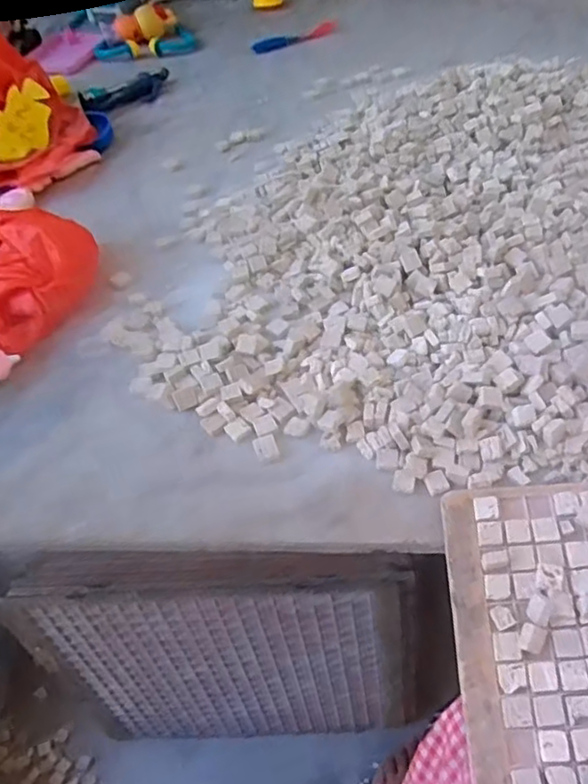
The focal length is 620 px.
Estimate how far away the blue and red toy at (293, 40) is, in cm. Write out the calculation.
Endpoints: (251, 49), (335, 26)
Physical span ~ 12.4 cm
Span in the image = sqrt((335 - 251)**2 + (49 - 26)**2) = 87 px
Depth = focal length * physical span / span in the image = 620 * 12.4 / 87 = 88.4 cm
